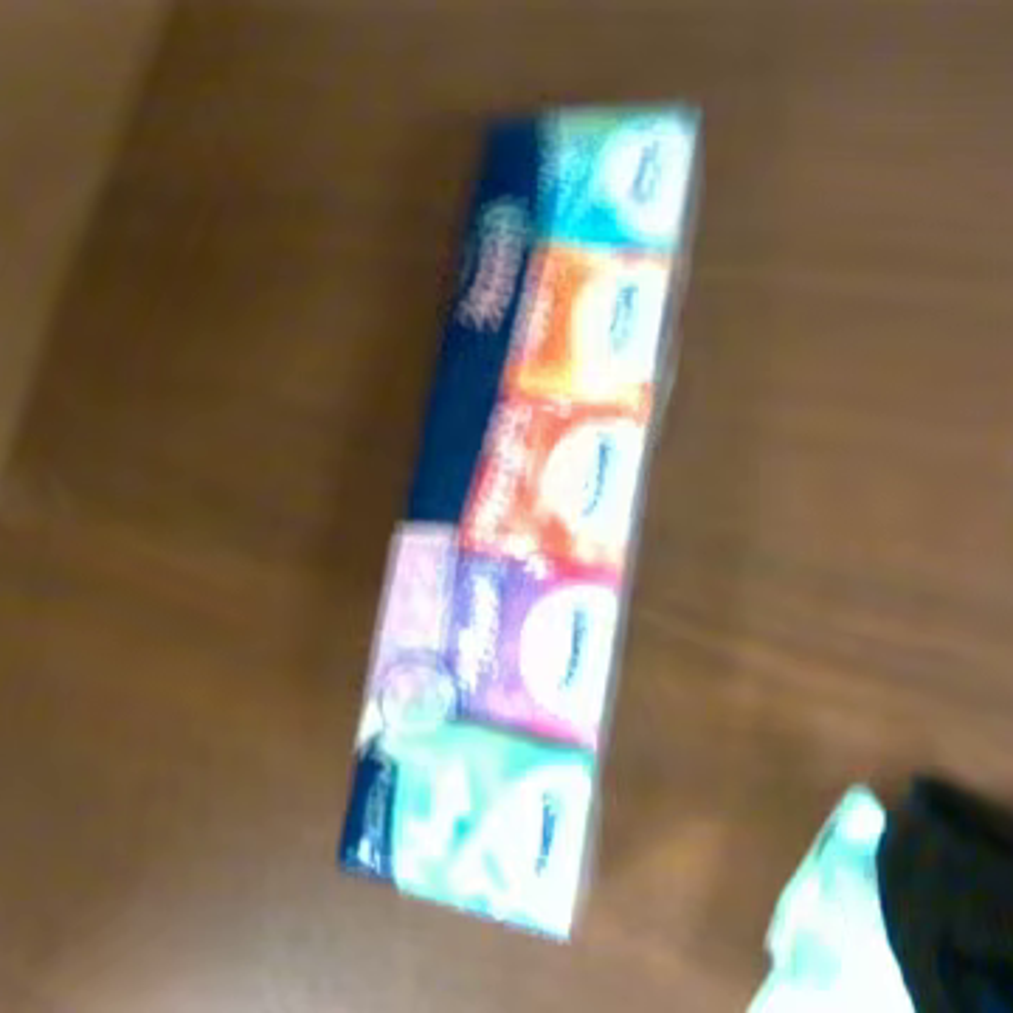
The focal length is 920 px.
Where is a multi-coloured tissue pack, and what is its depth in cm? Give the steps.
Location: (527, 507)
Edges: (455, 908), (586, 108)
Apparent span = sqrt((586 - 455)^2 + (908 - 108)^2) = 811 px
True span ≈ 27.0 cm
Distance from the camera = focal length * true span / apparent span = 920 * 27.0 / 811 = 30.6 cm
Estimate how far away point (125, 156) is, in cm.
47.2
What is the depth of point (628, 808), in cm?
31.8
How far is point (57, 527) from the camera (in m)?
0.424
